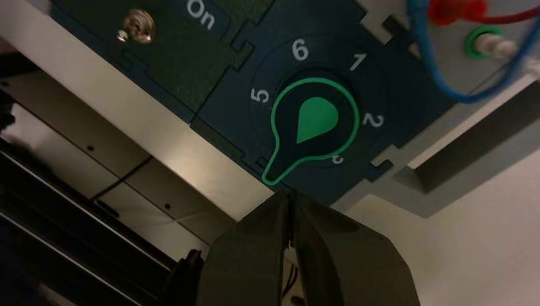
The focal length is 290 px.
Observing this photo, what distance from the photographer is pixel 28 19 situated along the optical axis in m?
0.261

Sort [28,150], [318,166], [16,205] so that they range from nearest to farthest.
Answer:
[318,166] < [16,205] < [28,150]

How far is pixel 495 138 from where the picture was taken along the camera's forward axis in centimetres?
14.8

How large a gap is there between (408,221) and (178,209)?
342mm

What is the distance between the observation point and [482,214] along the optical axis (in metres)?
0.259

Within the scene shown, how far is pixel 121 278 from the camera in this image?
322 millimetres

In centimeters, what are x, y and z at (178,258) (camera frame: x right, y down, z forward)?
(-14.8, 17.0, 46.7)

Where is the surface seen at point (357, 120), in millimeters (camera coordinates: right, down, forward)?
(40, -15, 132)

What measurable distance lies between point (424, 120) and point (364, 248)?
96 mm

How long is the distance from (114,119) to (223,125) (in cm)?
18.0

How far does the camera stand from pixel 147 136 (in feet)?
0.970

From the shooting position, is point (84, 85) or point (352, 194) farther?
point (84, 85)

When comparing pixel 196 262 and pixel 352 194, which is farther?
pixel 196 262

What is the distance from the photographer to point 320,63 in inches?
5.64

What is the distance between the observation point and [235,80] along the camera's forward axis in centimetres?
15.7

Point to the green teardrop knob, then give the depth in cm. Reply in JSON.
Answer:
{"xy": [316, 125], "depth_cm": 13.7}

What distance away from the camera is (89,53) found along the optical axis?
0.862 feet

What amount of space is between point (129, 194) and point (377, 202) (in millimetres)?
361
